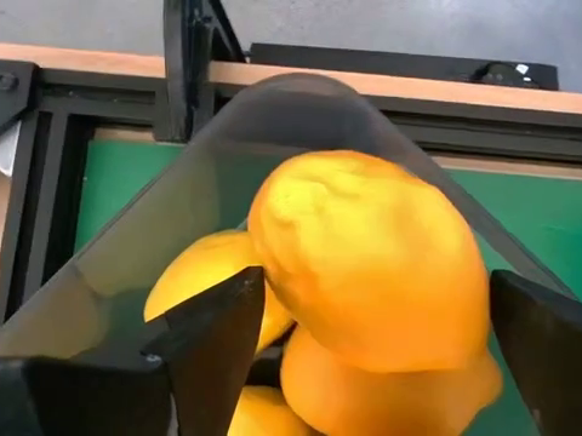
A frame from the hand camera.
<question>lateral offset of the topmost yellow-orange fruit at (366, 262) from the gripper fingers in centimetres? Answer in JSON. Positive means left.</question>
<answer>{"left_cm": 0.2}</answer>
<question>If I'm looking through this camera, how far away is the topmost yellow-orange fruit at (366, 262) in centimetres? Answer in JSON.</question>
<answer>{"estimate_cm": 9.4}</answer>
